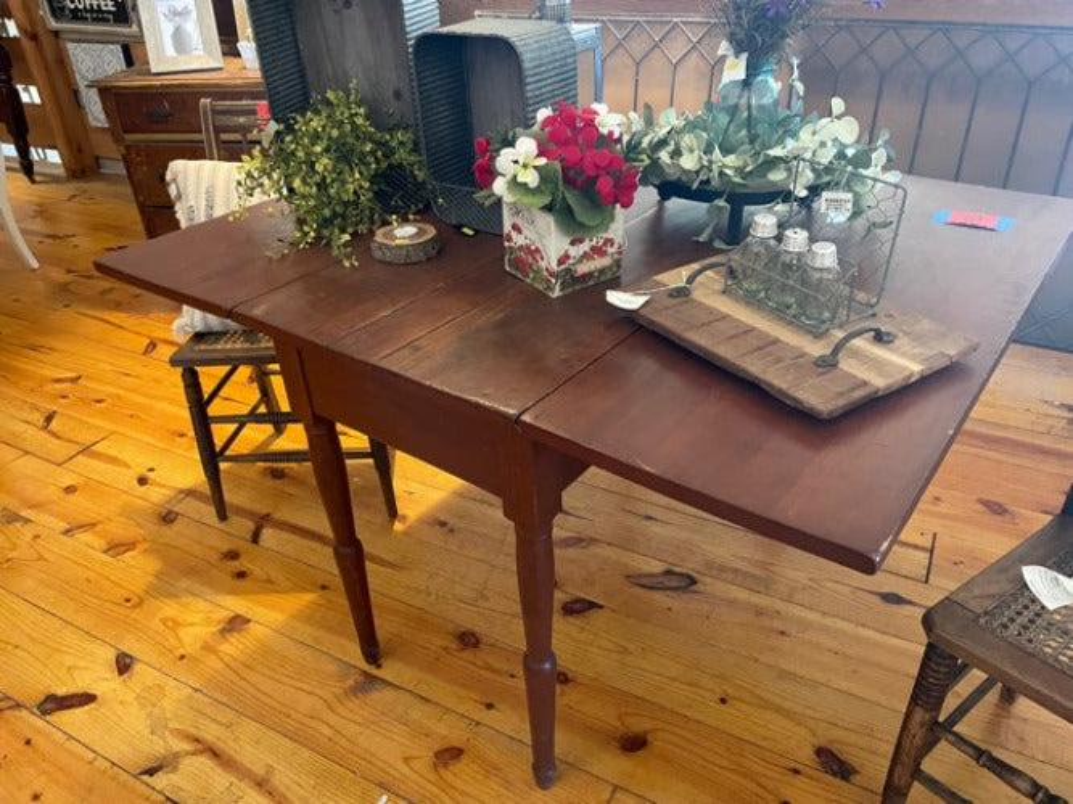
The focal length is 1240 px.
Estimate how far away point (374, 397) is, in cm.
159.7
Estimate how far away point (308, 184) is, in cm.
179.0
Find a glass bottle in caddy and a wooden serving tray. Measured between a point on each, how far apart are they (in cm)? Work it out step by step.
Glass bottle in caddy: pixel (822, 287), depth ≈ 149.8 cm
Wooden serving tray: pixel (797, 348), depth ≈ 144.9 cm
Gap in the image plane ≈ 8.6 cm
Depth gap = 149.8 − 144.9 = 4.9 cm
Total distance = √(gap in the image plane² + depth gap²) = √(8.6² + 4.9²) = 9.9 cm
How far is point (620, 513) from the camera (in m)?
2.37
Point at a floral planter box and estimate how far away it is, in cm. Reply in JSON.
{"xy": [559, 251], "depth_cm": 160.6}
